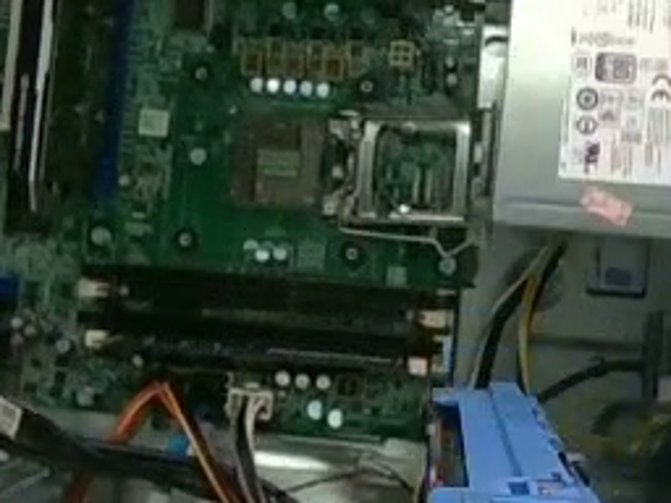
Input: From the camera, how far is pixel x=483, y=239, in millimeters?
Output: 461 mm.
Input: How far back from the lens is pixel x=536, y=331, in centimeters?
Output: 46.0 cm.
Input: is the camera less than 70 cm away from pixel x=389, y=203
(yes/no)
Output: Yes.
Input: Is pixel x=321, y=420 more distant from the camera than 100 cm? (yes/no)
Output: No.
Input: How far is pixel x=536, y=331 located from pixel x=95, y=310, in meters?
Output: 0.193 m.
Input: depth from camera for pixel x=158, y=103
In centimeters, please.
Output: 47.7 cm.
